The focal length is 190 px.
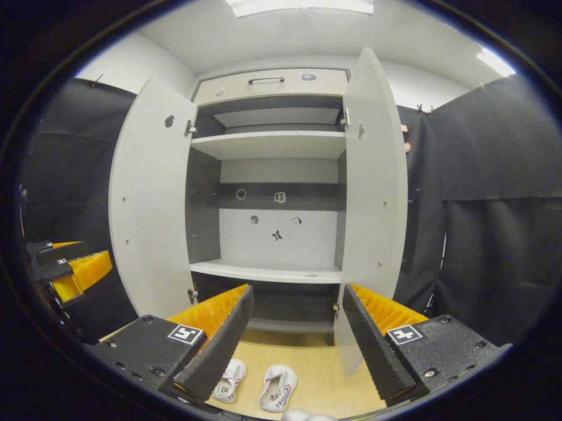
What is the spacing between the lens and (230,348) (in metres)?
0.081

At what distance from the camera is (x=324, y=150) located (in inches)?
24.03

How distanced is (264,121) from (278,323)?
0.847 metres

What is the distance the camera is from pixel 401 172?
191mm

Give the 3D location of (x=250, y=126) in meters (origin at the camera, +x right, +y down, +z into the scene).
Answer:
(-0.140, -0.415, 0.738)

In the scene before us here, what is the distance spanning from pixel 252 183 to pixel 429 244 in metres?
1.085

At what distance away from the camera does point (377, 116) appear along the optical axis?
9.20 inches

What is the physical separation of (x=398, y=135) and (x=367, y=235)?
19.4 cm

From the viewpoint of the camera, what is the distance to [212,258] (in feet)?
2.350

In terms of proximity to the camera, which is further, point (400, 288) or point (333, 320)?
point (400, 288)

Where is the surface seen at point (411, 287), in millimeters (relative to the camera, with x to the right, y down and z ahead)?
(830, 561, 891)

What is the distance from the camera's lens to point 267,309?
0.594 m

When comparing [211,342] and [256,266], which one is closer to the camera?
[211,342]

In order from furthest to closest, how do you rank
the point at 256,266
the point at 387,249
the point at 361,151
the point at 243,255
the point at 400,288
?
the point at 400,288
the point at 243,255
the point at 256,266
the point at 361,151
the point at 387,249

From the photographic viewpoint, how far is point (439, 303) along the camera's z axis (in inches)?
29.27

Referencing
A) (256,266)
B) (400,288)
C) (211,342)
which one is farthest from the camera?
(400,288)

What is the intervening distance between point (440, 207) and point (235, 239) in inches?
46.18

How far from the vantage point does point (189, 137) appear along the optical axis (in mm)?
498

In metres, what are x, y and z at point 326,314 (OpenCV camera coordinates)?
(0.154, 0.413, 0.549)

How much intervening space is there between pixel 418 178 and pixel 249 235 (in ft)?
3.289

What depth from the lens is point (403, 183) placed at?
0.627ft

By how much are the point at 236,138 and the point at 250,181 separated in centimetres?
28.8

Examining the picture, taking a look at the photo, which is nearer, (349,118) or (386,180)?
(386,180)
